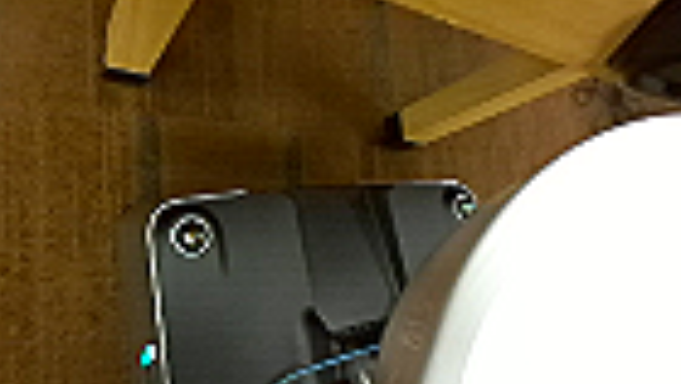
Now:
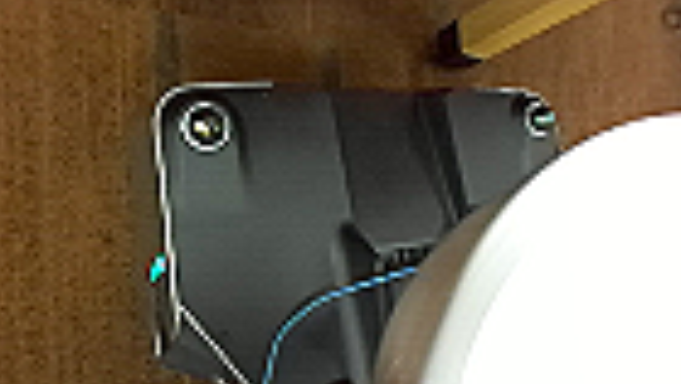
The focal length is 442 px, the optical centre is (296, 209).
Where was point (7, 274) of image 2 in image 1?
[2, 356]
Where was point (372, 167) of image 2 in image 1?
[329, 255]
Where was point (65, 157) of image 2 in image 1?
[58, 245]
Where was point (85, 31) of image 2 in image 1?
[76, 132]
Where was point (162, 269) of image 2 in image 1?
[153, 357]
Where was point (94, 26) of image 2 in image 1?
[85, 127]
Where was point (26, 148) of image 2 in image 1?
[22, 238]
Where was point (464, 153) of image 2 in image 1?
[404, 239]
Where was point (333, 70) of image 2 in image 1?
[294, 155]
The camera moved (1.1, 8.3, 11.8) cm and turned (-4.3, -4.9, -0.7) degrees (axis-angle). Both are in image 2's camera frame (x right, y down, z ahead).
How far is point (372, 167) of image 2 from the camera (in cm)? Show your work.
Same point in image 1: (329, 255)
Lens distortion: small
Without the rotation = (329, 255) rotated by (4.3, 4.9, 0.7) degrees = (367, 223)
Shift in y = 223 - 167 = 56 px
Pixels from centre = 223 - 209 = 14 px
Depth = (focal length * move down - pixels from centre * move ahead) / shift = (442 * 8.3 - 14 * 11.8) / 56 = (3668.6 - 165.2) / 56 = 3503.4 / 56 = 62.6 cm
